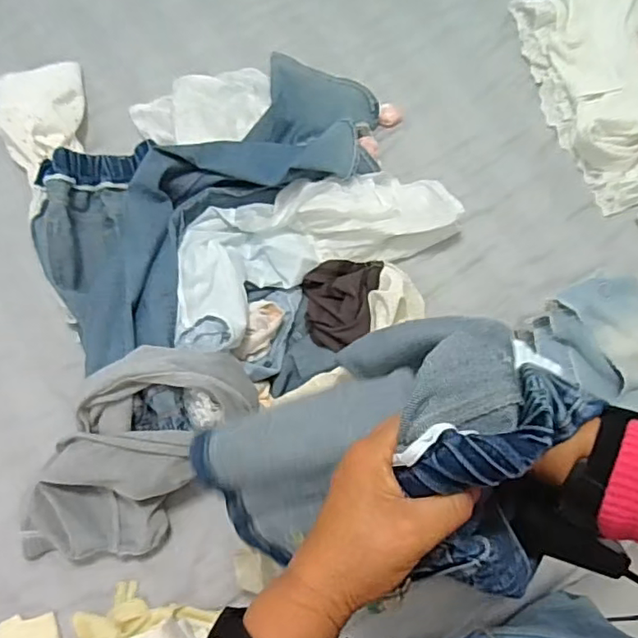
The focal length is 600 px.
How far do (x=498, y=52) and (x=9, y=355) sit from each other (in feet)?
2.781

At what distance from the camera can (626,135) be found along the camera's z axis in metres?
0.878

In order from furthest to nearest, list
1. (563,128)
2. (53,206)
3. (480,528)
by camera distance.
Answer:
(563,128) > (53,206) > (480,528)

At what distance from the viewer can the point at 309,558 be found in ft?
0.983

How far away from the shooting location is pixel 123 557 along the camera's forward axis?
70.3 cm

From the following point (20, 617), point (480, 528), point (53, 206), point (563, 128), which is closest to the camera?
point (480, 528)

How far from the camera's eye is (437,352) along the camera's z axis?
1.076 feet

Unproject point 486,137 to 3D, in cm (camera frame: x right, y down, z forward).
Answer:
(25.4, -26.9, 92.5)

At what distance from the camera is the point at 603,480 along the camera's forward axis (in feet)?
1.080

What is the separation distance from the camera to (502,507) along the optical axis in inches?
15.74

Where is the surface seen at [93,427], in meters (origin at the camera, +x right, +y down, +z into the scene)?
(-0.258, 0.127, 0.695)

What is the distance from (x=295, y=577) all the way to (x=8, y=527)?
58.7 centimetres

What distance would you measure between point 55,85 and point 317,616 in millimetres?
892

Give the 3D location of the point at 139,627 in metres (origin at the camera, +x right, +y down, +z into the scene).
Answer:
(-0.212, 0.367, 0.695)

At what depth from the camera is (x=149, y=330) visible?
702mm

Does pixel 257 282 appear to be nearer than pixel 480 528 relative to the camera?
No

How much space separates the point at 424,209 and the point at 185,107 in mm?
365

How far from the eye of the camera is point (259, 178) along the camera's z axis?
30.89 inches

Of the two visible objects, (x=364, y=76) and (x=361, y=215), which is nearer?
(x=361, y=215)

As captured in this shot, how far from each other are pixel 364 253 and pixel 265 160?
176 mm

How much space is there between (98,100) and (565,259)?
0.730 meters

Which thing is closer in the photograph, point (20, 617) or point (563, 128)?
point (20, 617)

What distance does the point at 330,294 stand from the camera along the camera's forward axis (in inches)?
30.95
